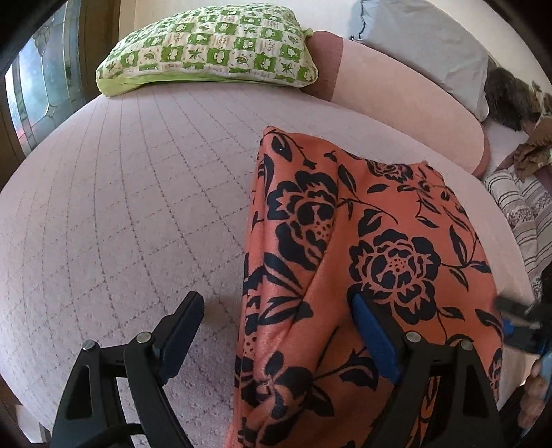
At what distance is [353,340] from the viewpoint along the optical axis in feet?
0.305

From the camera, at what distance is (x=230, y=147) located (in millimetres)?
228

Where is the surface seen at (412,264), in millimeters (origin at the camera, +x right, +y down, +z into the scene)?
(94, 20, 121)

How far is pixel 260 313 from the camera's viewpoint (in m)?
0.094

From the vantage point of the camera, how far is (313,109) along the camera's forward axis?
1.208ft

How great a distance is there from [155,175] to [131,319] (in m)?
0.139

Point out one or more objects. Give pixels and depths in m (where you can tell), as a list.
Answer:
- grey pillow (424, 45)
- orange floral garment (362, 276): 0.118 m
- green checked pillow (210, 45)
- bare bedcover (121, 207): 0.152 m

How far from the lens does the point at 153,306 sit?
0.378ft

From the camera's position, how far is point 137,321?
10.6 centimetres

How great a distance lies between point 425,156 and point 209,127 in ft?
1.670

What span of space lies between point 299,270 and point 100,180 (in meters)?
0.224

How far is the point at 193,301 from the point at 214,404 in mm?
64

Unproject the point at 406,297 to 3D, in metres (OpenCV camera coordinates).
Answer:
(0.084, 0.039, 0.111)

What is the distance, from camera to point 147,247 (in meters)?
0.138

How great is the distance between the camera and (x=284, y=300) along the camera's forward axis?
9.5 centimetres

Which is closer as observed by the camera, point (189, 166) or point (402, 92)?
point (189, 166)

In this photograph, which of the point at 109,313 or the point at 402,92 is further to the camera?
the point at 402,92

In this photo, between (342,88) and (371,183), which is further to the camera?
(342,88)
